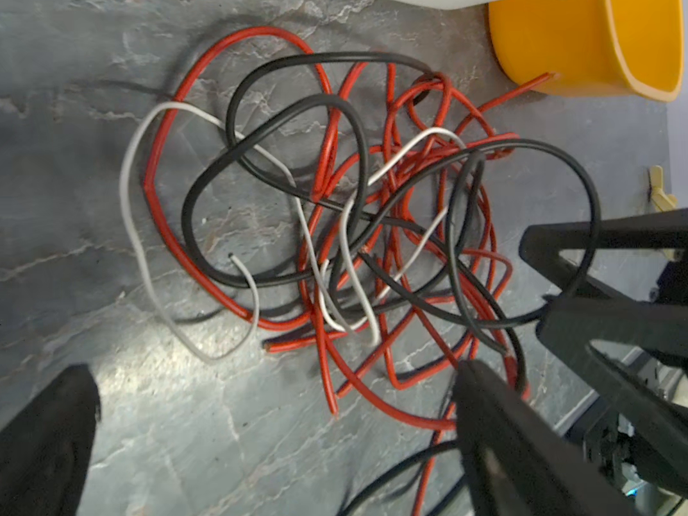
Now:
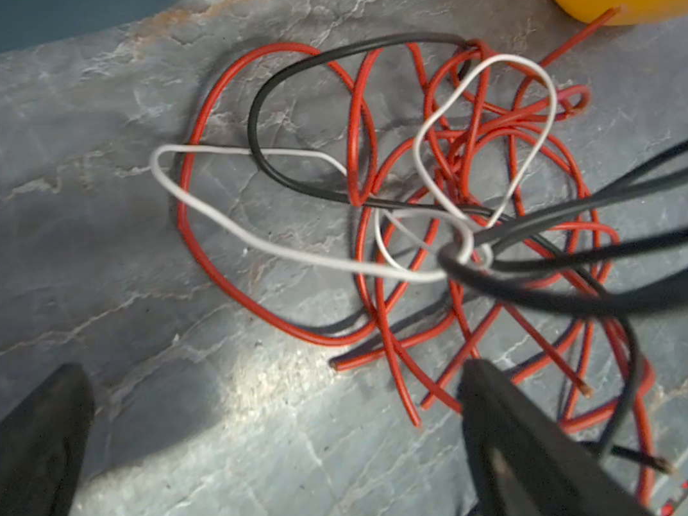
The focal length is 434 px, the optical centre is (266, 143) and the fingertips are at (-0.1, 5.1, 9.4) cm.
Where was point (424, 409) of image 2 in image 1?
[339, 397]
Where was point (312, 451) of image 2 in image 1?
[232, 426]
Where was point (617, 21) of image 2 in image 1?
[540, 87]
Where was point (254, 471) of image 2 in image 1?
[175, 439]
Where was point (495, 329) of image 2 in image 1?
[405, 333]
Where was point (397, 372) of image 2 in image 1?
[323, 360]
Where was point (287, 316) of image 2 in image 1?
[231, 293]
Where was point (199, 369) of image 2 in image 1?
[139, 331]
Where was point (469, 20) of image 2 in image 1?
[430, 53]
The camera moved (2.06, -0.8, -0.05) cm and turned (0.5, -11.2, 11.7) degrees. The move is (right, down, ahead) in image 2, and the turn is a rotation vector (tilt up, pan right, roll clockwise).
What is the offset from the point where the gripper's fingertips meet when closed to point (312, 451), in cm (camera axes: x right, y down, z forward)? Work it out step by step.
Match in image 1: (232, 426)
Lens distortion: small, but non-square pixels can throw off triangulation
Depth by eye ≈ 15.0 cm
Right of the camera ≈ 1.6 cm
Down from the camera ≈ 10.0 cm
From the fingertips = (right, down, depth) − fingertips = (1.6, 10.0, 15.0) − (-0.1, 5.1, 9.4) = (1.7, 4.9, 5.6) cm
Would closing now pinch that exact spot? no
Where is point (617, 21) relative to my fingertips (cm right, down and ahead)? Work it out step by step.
Match in image 1: (540, 87)
Lens distortion: small
Without the rotation = (540, 87) rotated by (-0.5, 11.2, -11.7) degrees = (655, 10)
Parallax in x = 655 − 617 = 38 px
Pixels from centre = 655 − 266 = 389 px
Depth = (focal length × move right − pixels from centre × move ahead) / parallax = (434 × 2.06 − 389 × (-0.05)) / 38 = (894.04 − (-19.45)) / 38 = 913.49 / 38 = 24.0 cm
Right of the camera ≈ 19.5 cm
Down from the camera ≈ -6.4 cm
From the fingertips = (right, down, depth) − fingertips = (19.5, -6.4, 24.0) − (-0.1, 5.1, 9.4) = (19.6, -11.5, 14.6) cm
Would closing now pinch that exact spot? no
